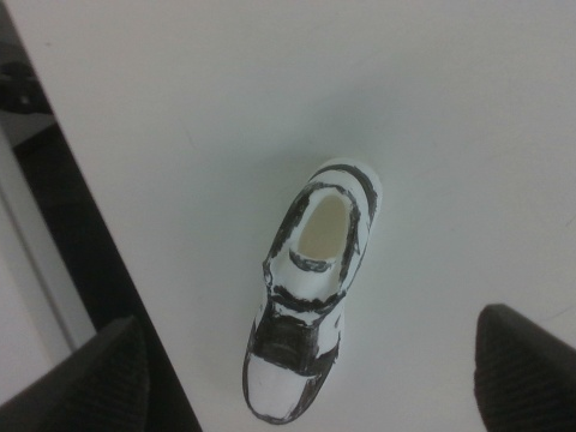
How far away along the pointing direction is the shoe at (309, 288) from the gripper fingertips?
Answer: 14 centimetres.
